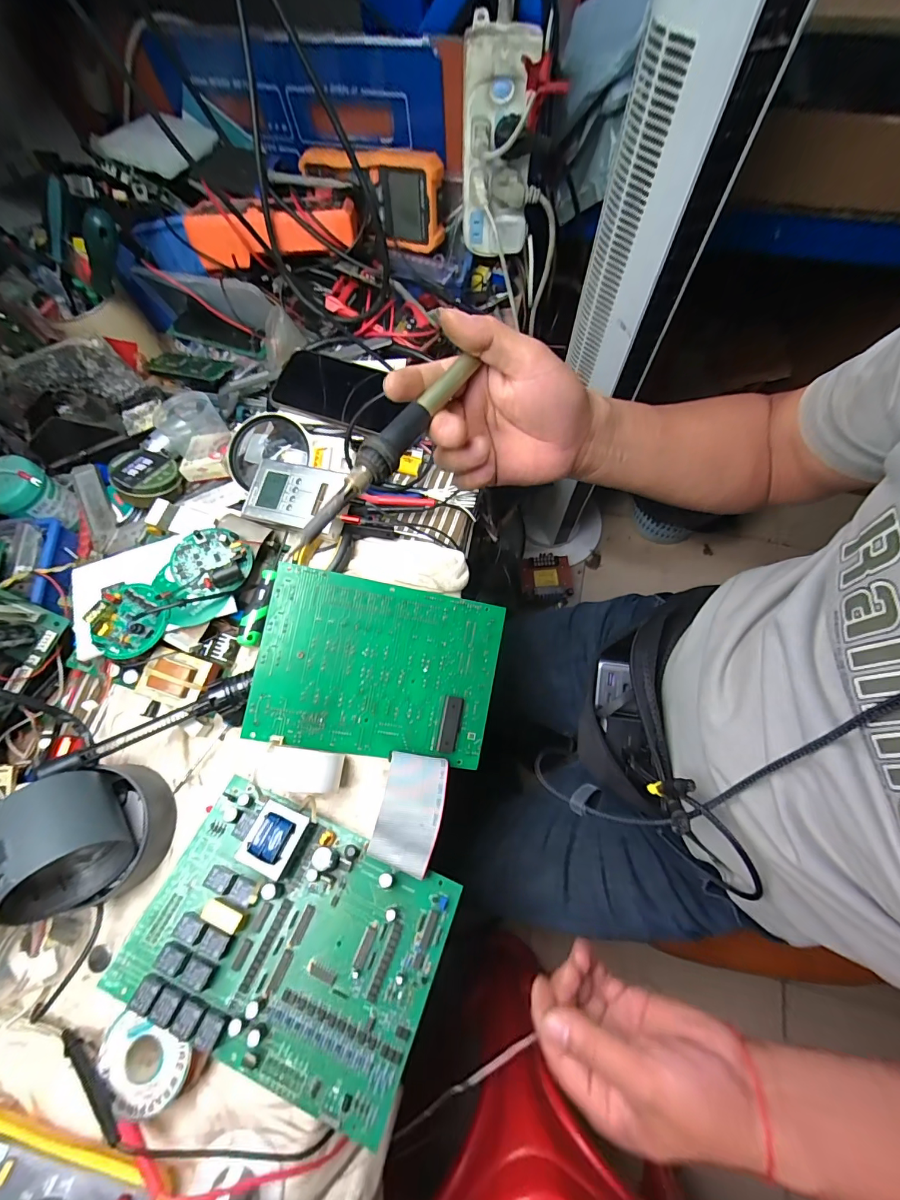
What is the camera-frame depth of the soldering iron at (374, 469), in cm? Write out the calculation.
Opposite edges: (464, 354), (294, 560)
Real size across the view ≈ 15.3 cm
Apparent size = √((464 - 294)² + (560 - 354)²) = 267 px
Focal length ≈ 430 px
Distance from the camera = focal length · real size / apparent size = 430 · 15.3 / 267 = 24.6 cm
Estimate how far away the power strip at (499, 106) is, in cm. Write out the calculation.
Opposite edges: (504, 22), (499, 256)
Real size across the view ≈ 25.9 cm
Apparent size = √((504 - 499)² + (256 - 22)²) = 234 px
Distance from the camera = focal length · real size / apparent size = 430 · 25.9 / 234 = 47.6 cm
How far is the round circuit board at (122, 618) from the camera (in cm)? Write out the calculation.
Opposite edges: (85, 618), (168, 618)
Real size across the view ≈ 7.8 cm
Apparent size = 168 - 85 = 83 px
Distance from the camera = focal length · real size / apparent size = 430 · 7.8 / 83 = 40.4 cm
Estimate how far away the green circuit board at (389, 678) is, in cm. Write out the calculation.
Opposite edges: (258, 649), (490, 696)
Real size across the view ≈ 22.3 cm
Apparent size = √((490 - 258)² + (696 - 649)²) = 237 px
Distance from the camera = focal length · real size / apparent size = 430 · 22.3 / 237 = 40.5 cm
